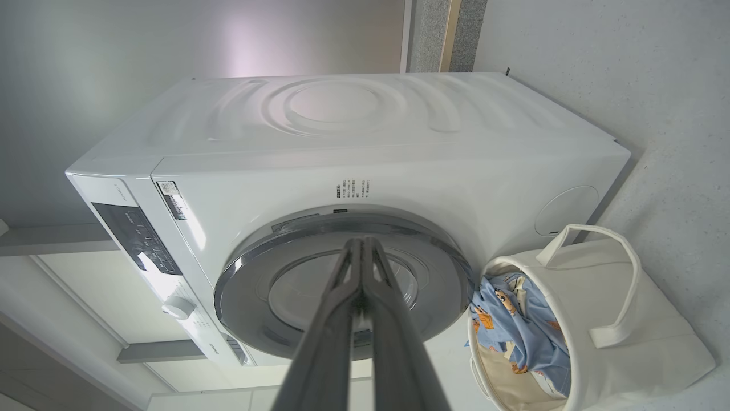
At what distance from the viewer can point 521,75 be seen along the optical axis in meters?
0.704

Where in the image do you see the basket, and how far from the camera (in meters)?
(644, 337), 0.343 meters

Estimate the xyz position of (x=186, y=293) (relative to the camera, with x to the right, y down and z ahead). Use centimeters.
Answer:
(-36.4, 18.5, 57.8)

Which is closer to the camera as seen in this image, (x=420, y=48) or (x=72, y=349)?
(x=420, y=48)

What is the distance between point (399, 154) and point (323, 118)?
0.570 ft

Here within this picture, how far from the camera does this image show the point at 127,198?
1.309 ft

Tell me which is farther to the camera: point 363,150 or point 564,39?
point 564,39

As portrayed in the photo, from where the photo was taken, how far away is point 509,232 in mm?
502

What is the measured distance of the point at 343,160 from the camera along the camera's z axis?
39.7 centimetres

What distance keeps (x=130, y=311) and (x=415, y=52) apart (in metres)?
2.061

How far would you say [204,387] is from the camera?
7.386 ft

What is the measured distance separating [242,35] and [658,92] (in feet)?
4.095

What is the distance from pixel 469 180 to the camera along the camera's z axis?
418 millimetres

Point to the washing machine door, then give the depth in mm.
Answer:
(304, 291), 574 mm

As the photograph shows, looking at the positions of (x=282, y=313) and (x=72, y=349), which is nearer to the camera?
(x=282, y=313)

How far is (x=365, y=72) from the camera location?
1233 mm

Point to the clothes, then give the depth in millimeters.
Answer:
[512, 326], 451 millimeters

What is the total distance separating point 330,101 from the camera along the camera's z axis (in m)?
0.565

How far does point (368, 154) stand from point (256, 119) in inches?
8.96

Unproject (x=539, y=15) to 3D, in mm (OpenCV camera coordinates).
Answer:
(414, -438, 632)
